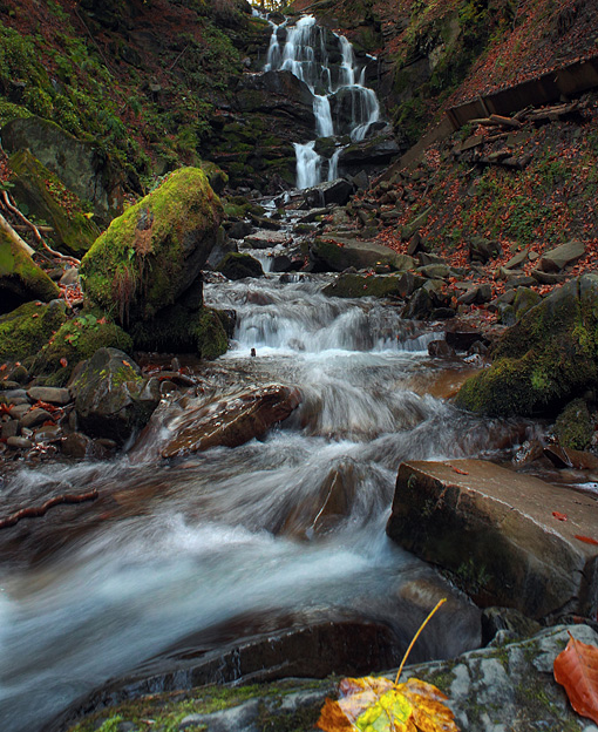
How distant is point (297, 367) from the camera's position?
676 centimetres

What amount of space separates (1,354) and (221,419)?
3150mm

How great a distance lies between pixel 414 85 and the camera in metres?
18.2

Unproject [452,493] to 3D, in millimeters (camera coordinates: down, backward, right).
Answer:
(738, -2855, 898)

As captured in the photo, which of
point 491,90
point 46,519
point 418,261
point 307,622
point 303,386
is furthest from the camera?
point 491,90

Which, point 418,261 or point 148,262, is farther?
point 418,261

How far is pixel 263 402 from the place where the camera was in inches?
201

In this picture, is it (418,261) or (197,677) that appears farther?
(418,261)

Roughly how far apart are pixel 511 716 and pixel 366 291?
8.04 meters

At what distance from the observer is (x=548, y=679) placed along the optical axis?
1.58 m

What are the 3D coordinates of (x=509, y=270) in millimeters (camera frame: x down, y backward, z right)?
(-1806, -8677, 3907)

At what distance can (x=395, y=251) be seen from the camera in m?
11.2

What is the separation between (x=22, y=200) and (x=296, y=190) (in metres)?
12.8

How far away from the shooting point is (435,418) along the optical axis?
5.05 metres

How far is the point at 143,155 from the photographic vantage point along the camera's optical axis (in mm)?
13060

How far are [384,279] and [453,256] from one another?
2426mm

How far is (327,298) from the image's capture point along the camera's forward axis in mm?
9173

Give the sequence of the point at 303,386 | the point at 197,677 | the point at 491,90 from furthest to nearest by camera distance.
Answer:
the point at 491,90 → the point at 303,386 → the point at 197,677

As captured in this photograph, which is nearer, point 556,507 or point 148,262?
point 556,507

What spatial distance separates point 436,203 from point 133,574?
1135 centimetres

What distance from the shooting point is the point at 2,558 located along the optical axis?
327 cm

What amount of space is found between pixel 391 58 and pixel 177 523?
25.4 metres

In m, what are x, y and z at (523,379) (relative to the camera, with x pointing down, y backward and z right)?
(0.11, -4.66, 2.19)
